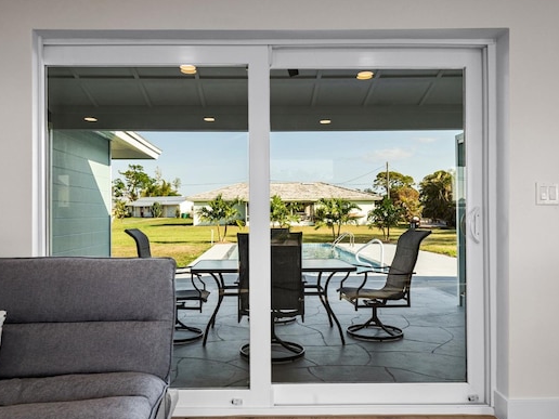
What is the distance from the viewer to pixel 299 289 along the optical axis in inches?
112

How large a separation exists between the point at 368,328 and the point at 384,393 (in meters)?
0.40

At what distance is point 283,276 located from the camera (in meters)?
2.85

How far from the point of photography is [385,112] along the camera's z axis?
9.52ft

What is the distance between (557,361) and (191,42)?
2.83m

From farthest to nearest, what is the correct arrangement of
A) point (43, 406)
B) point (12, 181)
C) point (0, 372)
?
point (12, 181), point (0, 372), point (43, 406)

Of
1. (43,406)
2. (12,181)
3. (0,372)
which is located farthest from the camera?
(12,181)

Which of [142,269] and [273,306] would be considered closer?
[142,269]

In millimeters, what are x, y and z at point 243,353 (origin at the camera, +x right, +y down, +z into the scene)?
(-221, 874, 2809)

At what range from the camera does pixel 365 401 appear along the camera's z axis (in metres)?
2.84

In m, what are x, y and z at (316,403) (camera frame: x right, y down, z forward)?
(0.23, 1.18, 2.82)

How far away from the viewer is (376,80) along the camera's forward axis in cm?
291

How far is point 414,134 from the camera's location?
2.92m

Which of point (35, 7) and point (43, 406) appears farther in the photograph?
point (35, 7)

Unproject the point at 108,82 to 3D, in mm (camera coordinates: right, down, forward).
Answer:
(-1041, -773, 2813)

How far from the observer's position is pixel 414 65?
2.90 metres

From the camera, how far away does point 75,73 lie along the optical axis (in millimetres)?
2805

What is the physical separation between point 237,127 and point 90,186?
969 millimetres

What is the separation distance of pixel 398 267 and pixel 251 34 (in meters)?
1.67

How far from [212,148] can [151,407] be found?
1.55m

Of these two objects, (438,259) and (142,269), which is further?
(438,259)

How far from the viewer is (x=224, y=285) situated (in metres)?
2.83

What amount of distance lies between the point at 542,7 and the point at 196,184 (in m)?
2.25
